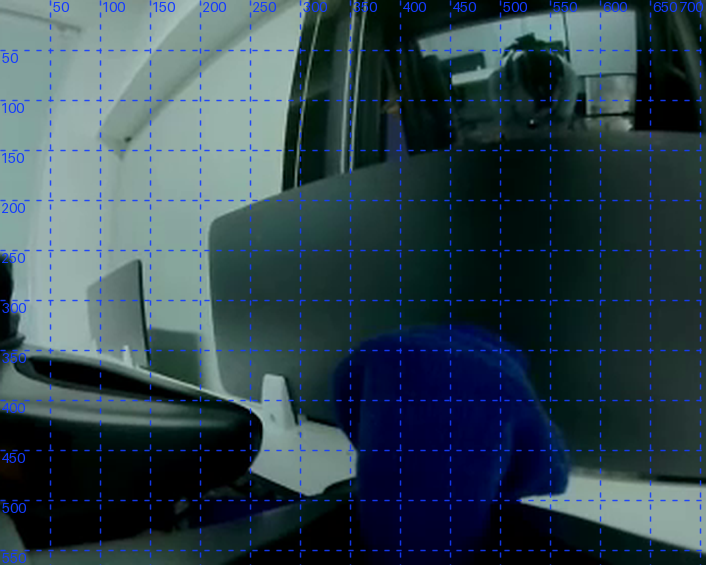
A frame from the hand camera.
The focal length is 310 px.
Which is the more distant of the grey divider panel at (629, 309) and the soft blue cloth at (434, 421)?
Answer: grey divider panel
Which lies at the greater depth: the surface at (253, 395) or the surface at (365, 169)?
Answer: surface at (253, 395)
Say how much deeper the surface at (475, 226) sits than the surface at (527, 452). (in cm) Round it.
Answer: 15
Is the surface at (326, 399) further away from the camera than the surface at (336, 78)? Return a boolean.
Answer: false
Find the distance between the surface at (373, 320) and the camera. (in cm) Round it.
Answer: 26
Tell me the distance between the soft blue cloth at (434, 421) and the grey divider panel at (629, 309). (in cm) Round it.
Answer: 17
